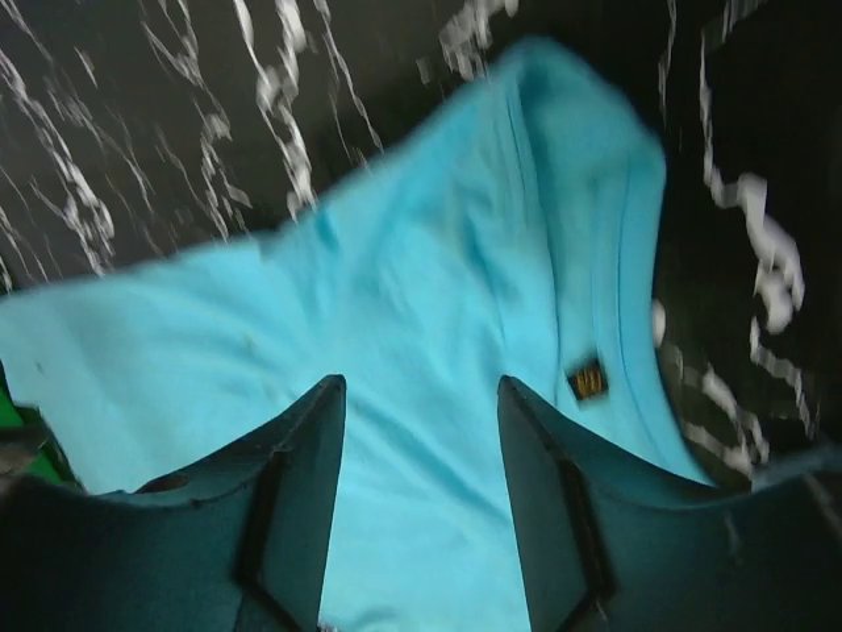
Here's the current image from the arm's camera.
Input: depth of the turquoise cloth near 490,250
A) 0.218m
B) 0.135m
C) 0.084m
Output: A
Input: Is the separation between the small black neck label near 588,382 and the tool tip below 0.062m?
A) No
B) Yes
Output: A
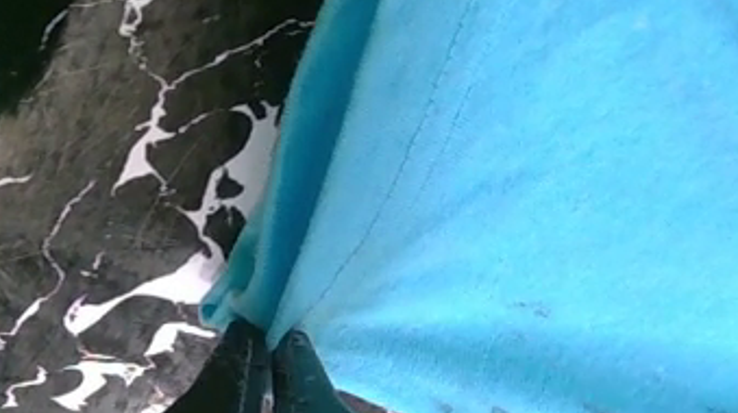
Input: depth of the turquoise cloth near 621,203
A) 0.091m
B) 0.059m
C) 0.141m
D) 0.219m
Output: C
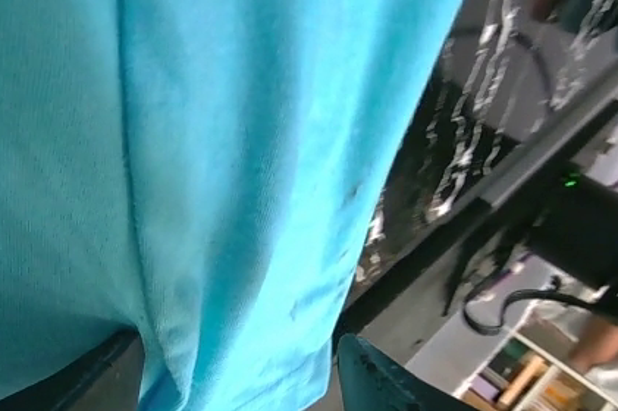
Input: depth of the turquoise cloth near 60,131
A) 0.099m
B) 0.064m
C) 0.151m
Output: A
